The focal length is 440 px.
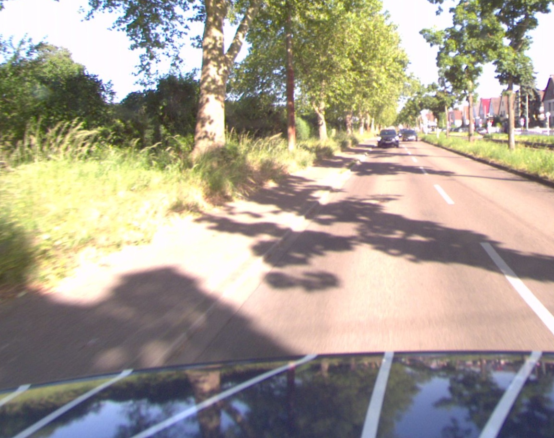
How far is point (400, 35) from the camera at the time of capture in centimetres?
4584

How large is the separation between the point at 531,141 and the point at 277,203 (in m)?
35.0

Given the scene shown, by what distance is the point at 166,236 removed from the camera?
728cm

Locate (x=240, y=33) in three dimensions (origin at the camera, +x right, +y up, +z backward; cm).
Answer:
(-99, 522, -1230)

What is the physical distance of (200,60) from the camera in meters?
11.6

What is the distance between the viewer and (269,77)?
2842 centimetres

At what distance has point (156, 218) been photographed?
7.51 meters

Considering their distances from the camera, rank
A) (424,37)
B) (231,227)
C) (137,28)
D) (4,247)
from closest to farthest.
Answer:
(4,247) → (231,227) → (137,28) → (424,37)

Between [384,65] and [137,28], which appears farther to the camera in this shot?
[384,65]

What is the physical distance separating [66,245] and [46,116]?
1166 cm

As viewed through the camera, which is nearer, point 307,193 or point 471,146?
point 307,193

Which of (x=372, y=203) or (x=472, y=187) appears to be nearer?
(x=372, y=203)

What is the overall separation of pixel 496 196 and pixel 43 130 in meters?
14.4

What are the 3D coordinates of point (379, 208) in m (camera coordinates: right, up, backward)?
(2.19, 0.17, -9.08)

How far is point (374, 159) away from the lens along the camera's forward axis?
2332cm

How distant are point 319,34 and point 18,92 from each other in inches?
685

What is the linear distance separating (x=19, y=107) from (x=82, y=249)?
9938mm

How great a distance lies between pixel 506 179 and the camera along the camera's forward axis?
12.3 meters

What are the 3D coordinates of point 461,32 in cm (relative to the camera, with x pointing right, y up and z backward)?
(1174, 1173, -2473)

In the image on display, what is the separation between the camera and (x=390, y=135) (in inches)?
1354

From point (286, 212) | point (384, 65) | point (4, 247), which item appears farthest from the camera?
point (384, 65)

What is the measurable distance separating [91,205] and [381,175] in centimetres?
981

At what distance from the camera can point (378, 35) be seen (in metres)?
25.3
